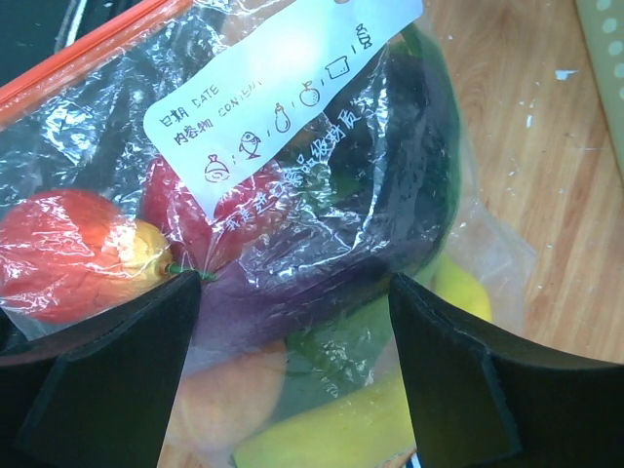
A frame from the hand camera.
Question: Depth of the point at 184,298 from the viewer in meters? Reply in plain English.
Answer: Somewhere near 0.130 meters.

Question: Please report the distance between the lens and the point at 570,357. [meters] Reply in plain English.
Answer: Around 0.071 meters.

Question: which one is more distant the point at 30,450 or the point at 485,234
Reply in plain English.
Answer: That's the point at 485,234.

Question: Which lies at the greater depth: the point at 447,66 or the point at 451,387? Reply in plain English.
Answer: The point at 447,66 is more distant.

